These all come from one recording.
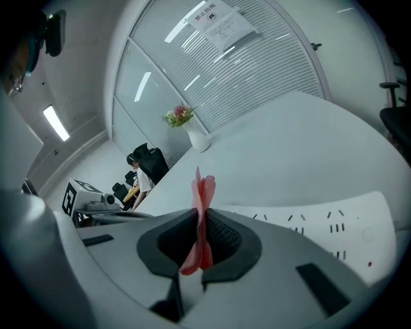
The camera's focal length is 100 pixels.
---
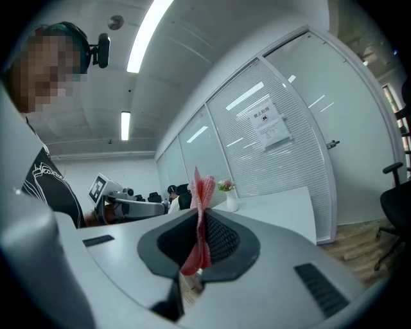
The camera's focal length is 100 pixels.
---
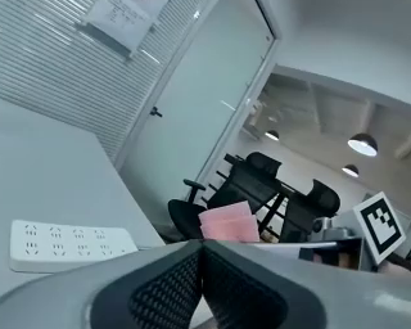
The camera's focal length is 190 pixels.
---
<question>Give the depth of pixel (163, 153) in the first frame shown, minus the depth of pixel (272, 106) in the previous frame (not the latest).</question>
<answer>827 millimeters</answer>
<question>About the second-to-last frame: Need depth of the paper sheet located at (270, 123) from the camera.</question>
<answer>948 millimeters</answer>
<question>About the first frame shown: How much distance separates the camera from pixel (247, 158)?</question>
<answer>268 millimeters</answer>
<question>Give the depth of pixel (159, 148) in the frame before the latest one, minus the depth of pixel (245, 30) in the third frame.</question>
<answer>2207 millimeters</answer>
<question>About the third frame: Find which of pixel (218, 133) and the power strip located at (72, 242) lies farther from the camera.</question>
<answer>pixel (218, 133)</answer>
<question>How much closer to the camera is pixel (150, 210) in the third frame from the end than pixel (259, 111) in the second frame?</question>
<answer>621 millimeters</answer>
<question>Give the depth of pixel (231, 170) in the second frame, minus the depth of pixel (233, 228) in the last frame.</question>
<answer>1190 millimeters</answer>
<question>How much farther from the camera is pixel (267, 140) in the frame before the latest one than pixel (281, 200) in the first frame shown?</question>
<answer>874 millimeters</answer>
